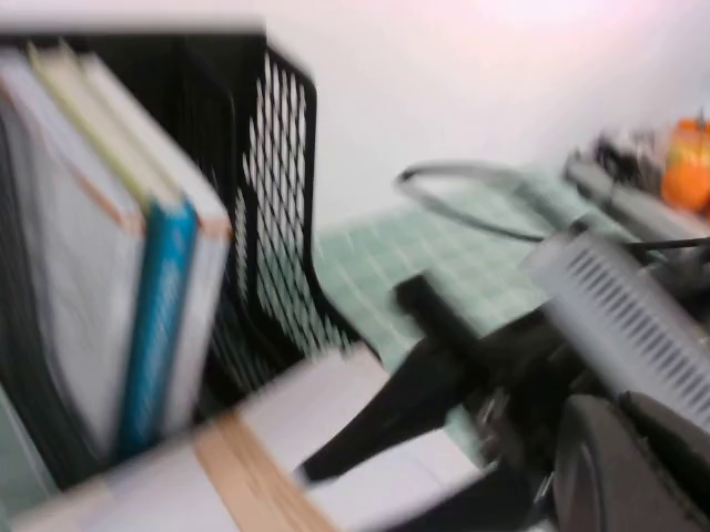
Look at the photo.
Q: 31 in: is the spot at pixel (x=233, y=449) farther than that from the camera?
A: no
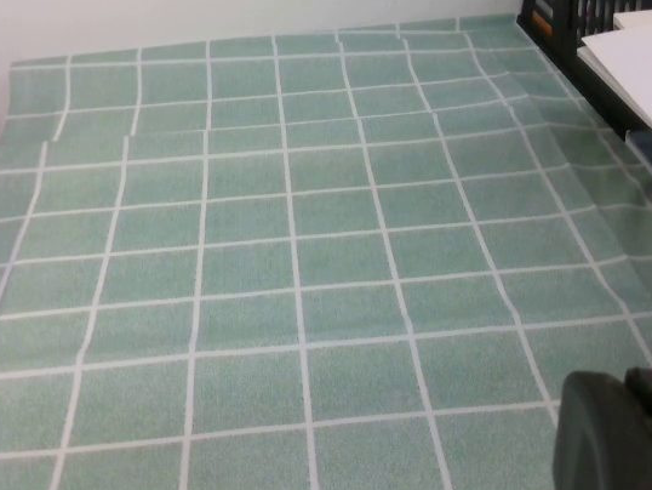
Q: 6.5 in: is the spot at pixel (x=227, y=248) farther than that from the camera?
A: yes
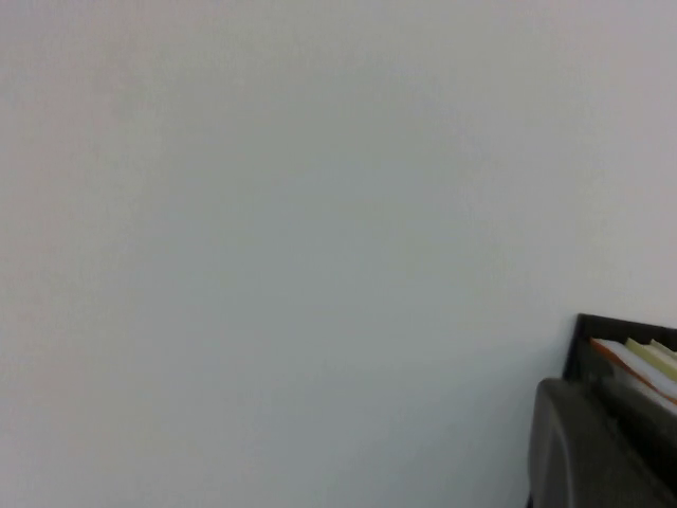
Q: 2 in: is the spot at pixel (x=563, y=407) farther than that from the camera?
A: yes
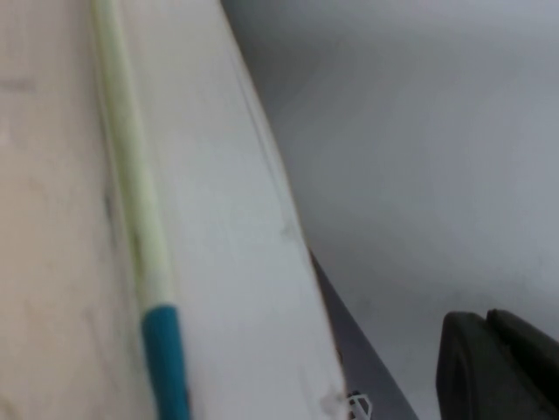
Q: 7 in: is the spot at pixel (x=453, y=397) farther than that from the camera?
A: no
